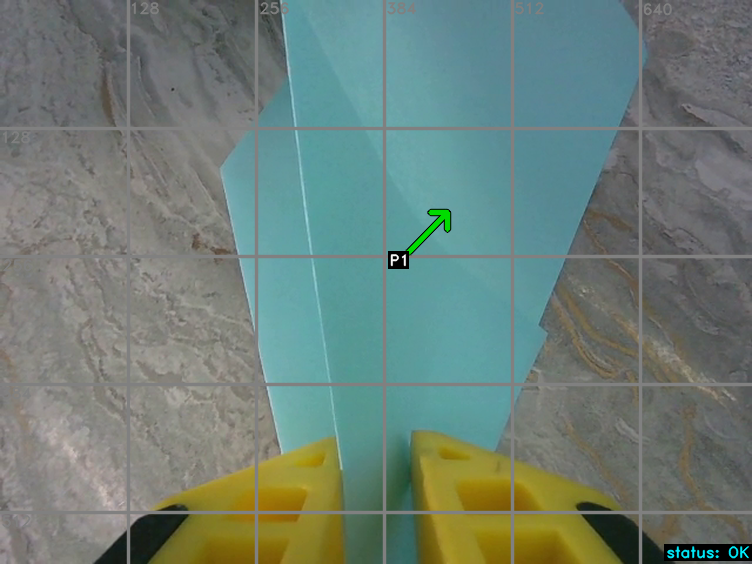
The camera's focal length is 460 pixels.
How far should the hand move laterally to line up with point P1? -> 1.8 centimetres to the right
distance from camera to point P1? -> 12.5 centimetres
